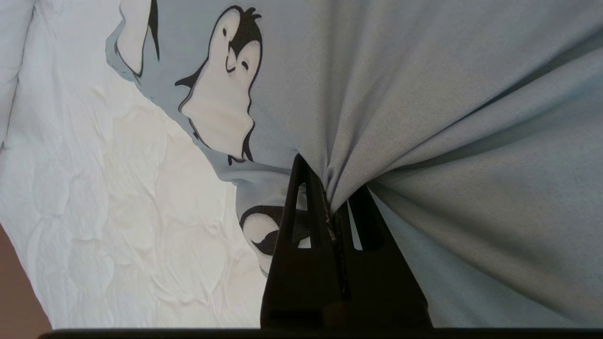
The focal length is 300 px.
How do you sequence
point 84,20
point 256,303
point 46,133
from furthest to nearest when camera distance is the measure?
point 46,133, point 84,20, point 256,303

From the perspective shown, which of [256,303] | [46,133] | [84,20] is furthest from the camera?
[46,133]

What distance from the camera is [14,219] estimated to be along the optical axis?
113.7cm

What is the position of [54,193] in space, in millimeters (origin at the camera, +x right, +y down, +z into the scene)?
(-785, 73, 948)

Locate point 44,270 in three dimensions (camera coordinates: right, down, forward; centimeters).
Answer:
(-92.0, 35.9, 107.0)

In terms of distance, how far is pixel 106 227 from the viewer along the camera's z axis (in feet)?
2.688

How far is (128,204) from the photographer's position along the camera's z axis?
0.749 m

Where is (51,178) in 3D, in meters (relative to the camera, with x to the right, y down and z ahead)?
(-0.790, 0.026, 0.943)

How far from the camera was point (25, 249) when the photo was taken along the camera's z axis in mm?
1120

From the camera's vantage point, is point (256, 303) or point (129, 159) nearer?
point (256, 303)

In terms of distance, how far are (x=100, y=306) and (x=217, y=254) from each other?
0.583 meters

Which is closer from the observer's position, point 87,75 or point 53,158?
point 87,75

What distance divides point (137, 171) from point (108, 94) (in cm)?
20.0

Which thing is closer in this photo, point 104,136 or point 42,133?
point 104,136

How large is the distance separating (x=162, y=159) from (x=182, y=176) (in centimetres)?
6.8

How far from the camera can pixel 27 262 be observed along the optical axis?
111.1 centimetres

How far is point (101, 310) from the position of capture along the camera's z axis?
906 millimetres

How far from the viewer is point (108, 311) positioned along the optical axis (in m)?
0.891

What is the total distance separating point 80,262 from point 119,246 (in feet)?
0.848

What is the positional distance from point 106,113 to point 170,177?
264mm

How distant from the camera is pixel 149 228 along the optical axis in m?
0.717

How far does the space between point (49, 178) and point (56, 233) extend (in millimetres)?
185

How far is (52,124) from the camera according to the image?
0.881 metres
